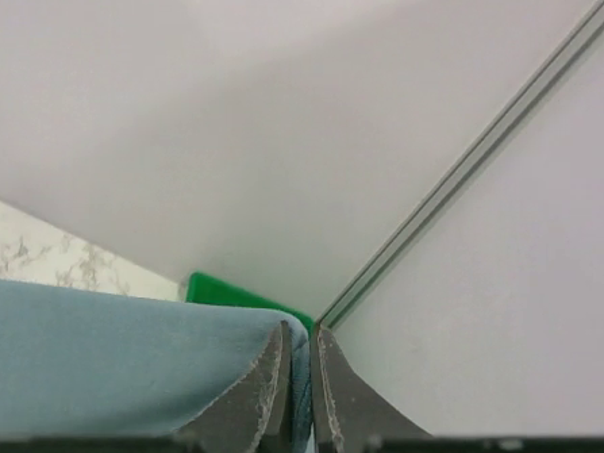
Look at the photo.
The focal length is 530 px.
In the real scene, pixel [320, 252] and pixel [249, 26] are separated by 14.6 inches, point to point.
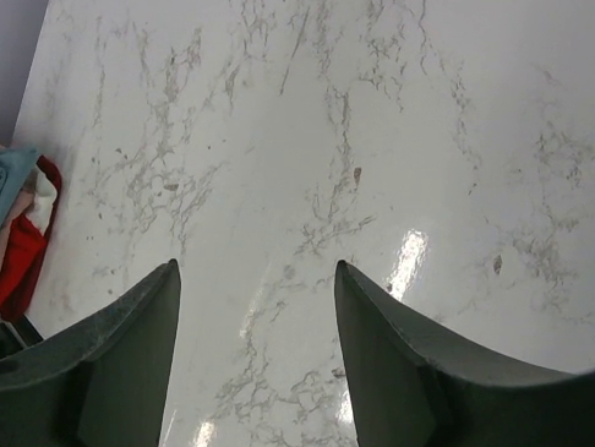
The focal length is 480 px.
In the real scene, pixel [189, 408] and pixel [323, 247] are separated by 9.1 inches, point to point.
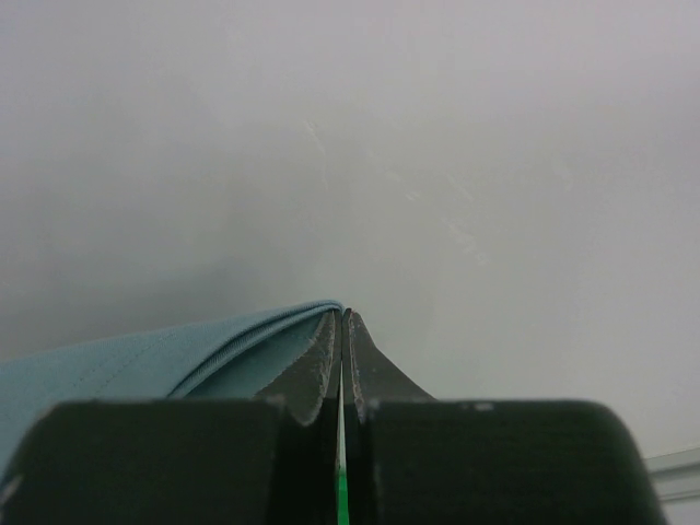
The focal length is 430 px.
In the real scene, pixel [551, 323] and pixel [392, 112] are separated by 6.0 inches, point to point.
